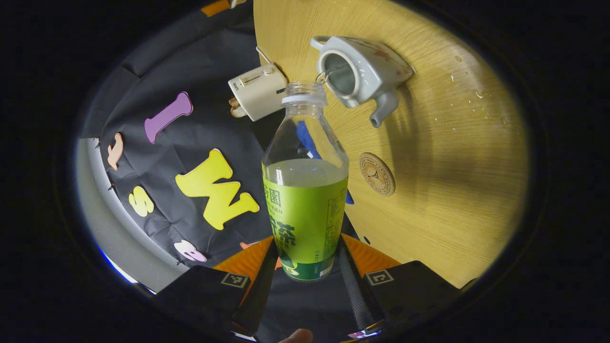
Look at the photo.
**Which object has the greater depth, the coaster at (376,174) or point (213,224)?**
point (213,224)

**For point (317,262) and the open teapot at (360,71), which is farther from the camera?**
point (317,262)

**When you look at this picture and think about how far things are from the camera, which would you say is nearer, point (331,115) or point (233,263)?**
point (233,263)

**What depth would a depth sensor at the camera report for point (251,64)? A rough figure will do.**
around 0.45 m

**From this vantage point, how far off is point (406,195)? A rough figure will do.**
around 0.24 m

